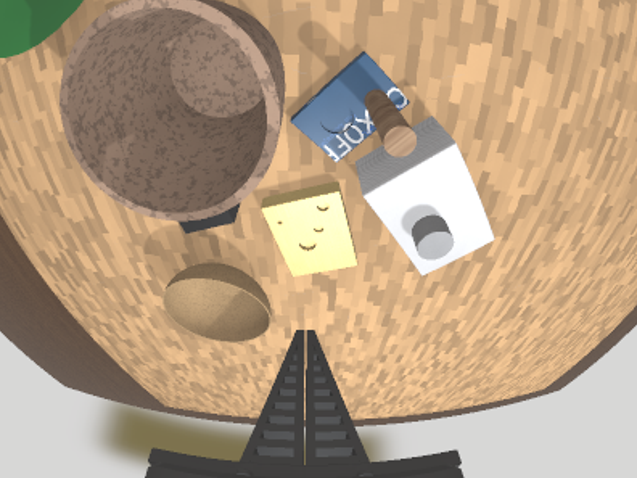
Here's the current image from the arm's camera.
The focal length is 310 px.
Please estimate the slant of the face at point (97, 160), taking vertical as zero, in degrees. 1
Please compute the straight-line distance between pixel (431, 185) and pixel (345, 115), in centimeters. 7
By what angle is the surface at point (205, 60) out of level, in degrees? 0
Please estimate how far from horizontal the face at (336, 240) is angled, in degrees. 0
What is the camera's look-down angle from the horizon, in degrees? 48
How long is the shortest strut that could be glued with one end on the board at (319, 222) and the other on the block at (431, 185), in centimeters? 2
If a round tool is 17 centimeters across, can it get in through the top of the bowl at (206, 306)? No
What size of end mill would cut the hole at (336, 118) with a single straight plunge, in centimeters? 2
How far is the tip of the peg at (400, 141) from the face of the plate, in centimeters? 6
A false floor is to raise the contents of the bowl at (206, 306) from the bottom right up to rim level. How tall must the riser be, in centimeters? 4
